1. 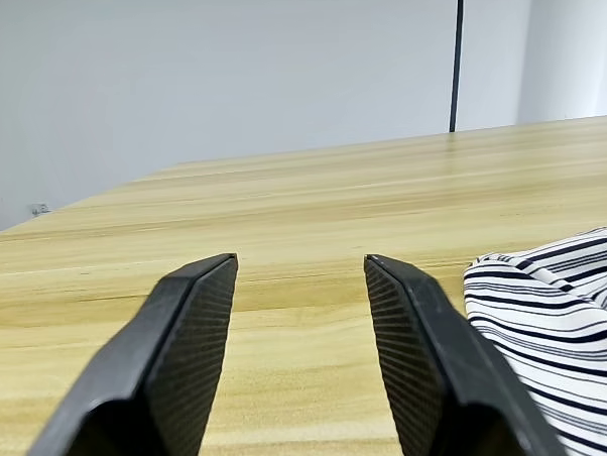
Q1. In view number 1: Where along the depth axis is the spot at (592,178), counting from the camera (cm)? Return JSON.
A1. {"answer_cm": 34.3}

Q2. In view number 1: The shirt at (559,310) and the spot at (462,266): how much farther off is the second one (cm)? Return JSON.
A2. {"answer_cm": 5.5}

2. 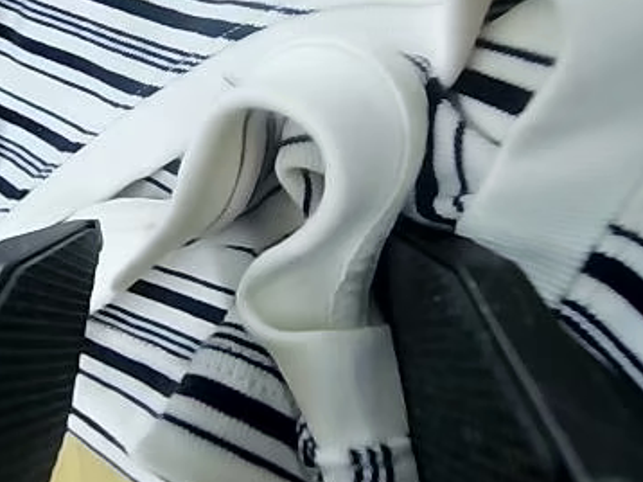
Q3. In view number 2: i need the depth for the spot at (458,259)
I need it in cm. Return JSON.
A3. {"answer_cm": 7.5}

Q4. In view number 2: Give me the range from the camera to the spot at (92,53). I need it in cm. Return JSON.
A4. {"answer_cm": 12.3}

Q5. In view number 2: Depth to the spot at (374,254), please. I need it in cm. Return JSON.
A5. {"answer_cm": 8.6}

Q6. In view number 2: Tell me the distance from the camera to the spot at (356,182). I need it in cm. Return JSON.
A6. {"answer_cm": 8.0}

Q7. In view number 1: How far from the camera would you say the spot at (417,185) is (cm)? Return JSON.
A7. {"answer_cm": 40.3}

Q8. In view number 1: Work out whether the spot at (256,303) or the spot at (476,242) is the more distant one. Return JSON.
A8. {"answer": "spot at (476,242)"}

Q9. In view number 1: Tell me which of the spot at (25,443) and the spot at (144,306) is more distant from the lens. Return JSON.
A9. {"answer": "spot at (25,443)"}

